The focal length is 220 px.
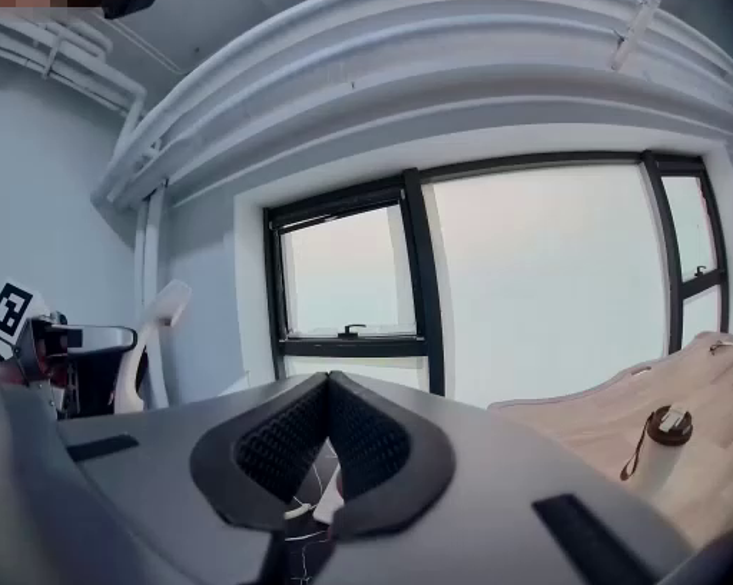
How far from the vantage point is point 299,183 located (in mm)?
1011

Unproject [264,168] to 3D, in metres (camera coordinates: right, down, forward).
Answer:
(-0.525, -0.656, 0.943)

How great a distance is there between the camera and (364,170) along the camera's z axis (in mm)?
985

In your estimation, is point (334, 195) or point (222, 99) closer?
point (222, 99)

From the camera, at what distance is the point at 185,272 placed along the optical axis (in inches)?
43.51

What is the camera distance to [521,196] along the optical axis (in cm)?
99.4

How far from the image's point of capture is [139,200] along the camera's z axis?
3.034 feet

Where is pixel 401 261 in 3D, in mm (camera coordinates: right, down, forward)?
(190, -167, 1160)

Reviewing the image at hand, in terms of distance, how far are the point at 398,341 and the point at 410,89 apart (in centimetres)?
118.2

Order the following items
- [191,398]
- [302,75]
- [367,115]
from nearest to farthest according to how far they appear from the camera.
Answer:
[302,75]
[367,115]
[191,398]

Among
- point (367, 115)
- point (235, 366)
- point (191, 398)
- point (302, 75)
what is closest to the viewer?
point (302, 75)

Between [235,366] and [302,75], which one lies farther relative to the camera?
[235,366]

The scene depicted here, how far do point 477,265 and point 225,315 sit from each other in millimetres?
1345

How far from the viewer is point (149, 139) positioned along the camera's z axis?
56.2 cm

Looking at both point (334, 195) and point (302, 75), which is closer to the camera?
point (302, 75)

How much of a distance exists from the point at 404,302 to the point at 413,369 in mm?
361

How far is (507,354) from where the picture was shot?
104.1cm

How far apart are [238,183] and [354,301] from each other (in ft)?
3.112

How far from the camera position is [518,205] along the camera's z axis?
1001 mm

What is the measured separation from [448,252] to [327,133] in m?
0.847

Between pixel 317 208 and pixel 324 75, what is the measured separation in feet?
2.309

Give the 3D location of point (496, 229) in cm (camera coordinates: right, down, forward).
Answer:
(68.1, -31.1, 103.9)

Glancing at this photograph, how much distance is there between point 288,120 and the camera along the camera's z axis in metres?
0.789
